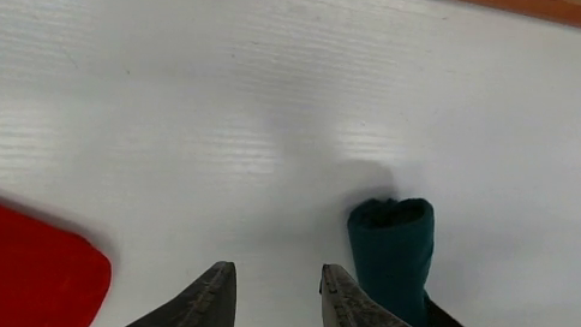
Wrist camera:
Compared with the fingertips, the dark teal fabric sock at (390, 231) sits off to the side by 5.5 centimetres to the right.
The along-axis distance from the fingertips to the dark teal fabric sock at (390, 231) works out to 6.7 centimetres.
